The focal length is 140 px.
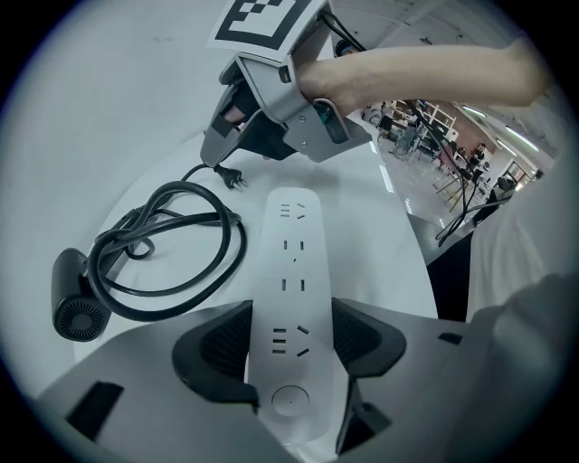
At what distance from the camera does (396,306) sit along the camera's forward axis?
0.105 m

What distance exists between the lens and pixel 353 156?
24.9cm

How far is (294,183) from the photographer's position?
0.626ft

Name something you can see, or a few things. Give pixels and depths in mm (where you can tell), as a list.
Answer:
- cord (184, 283)
- power strip (291, 263): 111 mm

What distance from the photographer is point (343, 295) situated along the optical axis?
112 millimetres

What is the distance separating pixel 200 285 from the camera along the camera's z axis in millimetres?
110

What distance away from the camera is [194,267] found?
119mm

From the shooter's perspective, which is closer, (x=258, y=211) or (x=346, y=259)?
(x=346, y=259)

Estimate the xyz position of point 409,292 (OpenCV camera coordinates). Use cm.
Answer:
(12.9, 6.5, 11.1)

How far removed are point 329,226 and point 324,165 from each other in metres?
0.131

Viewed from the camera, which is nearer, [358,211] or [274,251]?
[274,251]

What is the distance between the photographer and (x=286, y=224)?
0.408 ft

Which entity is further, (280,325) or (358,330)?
(280,325)

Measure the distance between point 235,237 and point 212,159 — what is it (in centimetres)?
9.6

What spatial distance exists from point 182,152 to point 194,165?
4.37 inches

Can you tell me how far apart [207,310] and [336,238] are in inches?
5.28

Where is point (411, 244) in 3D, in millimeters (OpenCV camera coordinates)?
(159, 16, 143)

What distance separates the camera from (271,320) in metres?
0.094
